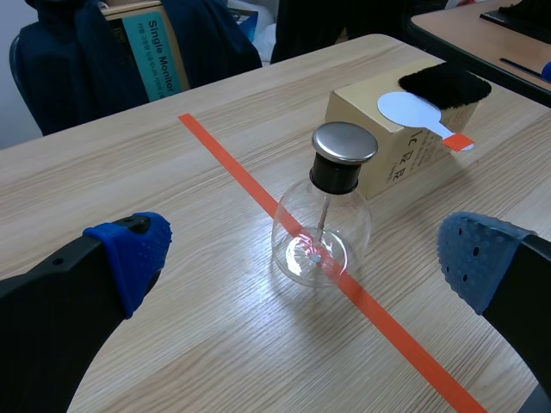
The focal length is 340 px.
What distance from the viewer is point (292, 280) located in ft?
1.13

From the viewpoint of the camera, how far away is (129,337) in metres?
0.30

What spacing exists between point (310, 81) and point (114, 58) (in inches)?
12.68

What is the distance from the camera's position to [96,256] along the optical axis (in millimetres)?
80

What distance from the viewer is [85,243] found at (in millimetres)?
80

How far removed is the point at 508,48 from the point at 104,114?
2.655ft

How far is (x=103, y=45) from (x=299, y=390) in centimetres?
54.2

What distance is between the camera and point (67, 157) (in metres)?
0.45

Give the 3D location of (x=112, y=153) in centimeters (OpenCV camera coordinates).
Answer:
(-22.7, -8.2, 46.0)

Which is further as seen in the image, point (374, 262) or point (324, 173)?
point (374, 262)

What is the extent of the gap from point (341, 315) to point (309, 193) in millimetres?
124

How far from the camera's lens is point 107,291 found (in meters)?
0.09

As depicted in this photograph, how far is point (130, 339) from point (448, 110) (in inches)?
16.01

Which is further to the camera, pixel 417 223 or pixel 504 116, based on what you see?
pixel 504 116

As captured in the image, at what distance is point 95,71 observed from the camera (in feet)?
1.70

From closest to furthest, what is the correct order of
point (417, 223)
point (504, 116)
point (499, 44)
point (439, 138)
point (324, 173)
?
1. point (324, 173)
2. point (417, 223)
3. point (439, 138)
4. point (504, 116)
5. point (499, 44)

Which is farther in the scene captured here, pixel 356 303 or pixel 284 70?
pixel 284 70

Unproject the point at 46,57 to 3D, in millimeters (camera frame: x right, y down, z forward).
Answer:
(-357, -240, 514)

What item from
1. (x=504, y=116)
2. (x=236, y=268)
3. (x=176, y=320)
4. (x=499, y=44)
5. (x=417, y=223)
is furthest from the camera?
(x=499, y=44)

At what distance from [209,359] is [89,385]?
0.10m

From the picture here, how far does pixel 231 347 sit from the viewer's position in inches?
11.78

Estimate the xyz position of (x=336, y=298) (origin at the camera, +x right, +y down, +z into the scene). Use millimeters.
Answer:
(57, 84, 332)

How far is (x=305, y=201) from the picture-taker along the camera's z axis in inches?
11.50
